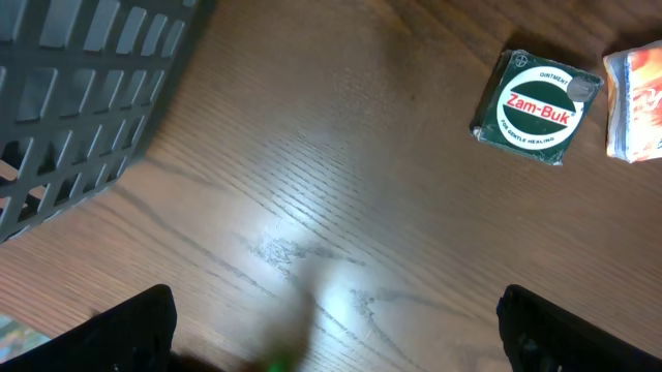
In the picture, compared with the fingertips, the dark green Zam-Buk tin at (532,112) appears higher.
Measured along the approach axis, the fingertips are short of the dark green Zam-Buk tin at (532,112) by 158 millimetres.
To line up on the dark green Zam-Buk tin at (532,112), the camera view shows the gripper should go up.
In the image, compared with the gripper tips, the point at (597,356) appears lower.
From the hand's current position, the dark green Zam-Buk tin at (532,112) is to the right.
